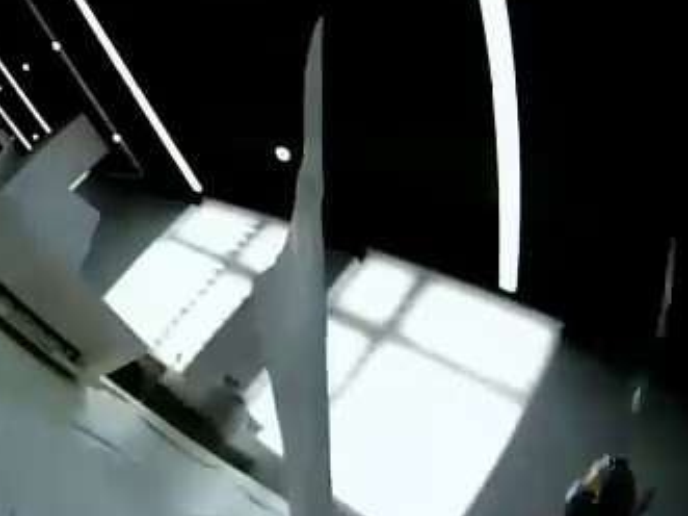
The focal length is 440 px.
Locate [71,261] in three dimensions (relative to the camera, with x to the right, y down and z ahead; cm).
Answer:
(-62.7, -1.6, 88.3)

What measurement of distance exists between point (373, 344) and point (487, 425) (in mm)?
1013

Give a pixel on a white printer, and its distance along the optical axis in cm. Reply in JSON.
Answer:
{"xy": [42, 250], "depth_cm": 58.7}

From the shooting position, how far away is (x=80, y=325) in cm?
71.0

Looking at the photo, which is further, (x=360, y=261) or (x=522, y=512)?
(x=360, y=261)

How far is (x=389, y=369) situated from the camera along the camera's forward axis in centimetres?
292.1

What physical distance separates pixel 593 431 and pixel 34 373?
2802 mm

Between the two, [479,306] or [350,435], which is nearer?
[350,435]

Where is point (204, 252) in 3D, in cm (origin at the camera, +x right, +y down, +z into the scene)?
(-140.3, -7.8, 431.6)

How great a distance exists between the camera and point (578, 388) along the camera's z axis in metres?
2.476

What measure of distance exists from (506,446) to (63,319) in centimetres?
245.4

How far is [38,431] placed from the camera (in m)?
0.295

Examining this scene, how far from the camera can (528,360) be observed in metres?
2.713

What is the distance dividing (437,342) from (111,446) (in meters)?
2.723

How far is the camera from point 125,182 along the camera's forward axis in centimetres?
609.5

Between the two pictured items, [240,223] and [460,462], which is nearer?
[460,462]

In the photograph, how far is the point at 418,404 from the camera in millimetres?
2689

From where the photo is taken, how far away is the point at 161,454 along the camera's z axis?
2.202 feet
